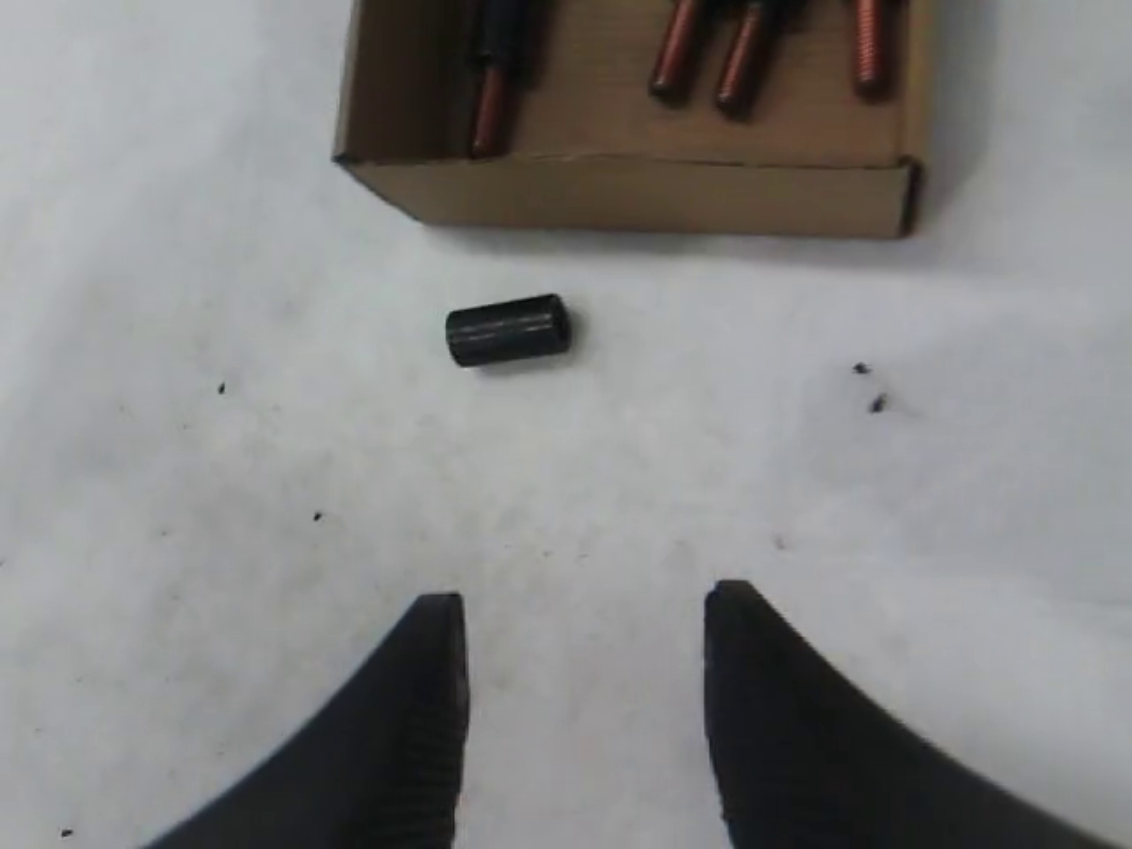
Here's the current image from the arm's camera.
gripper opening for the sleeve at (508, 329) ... 1.7 centimetres
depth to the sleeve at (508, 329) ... 25.1 centimetres
